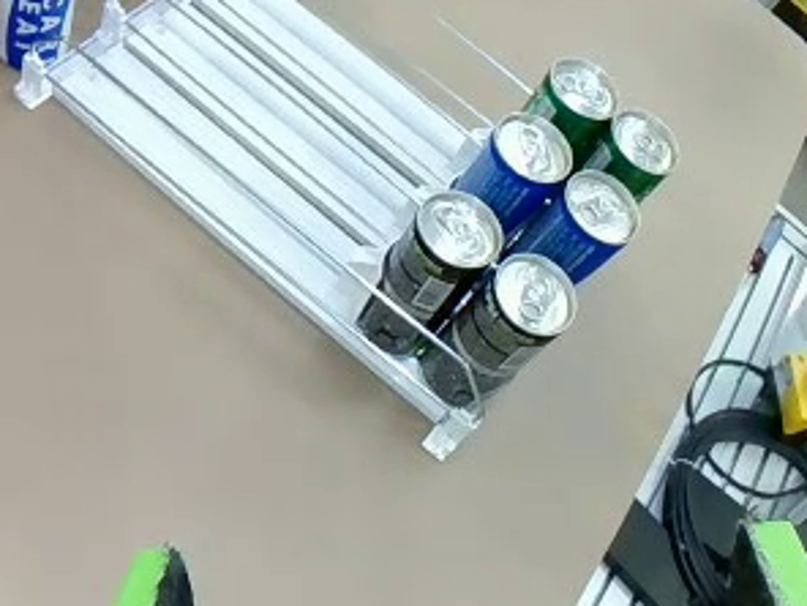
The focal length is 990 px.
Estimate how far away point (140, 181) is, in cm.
64.1
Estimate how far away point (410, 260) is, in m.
0.56
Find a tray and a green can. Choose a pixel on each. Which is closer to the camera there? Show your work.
Tray: pixel (295, 137), depth ≈ 69.9 cm
Green can: pixel (642, 151), depth ≈ 61.7 cm
Compare the depths: 61.7 < 69.9
Closer: green can
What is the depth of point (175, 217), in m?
0.64
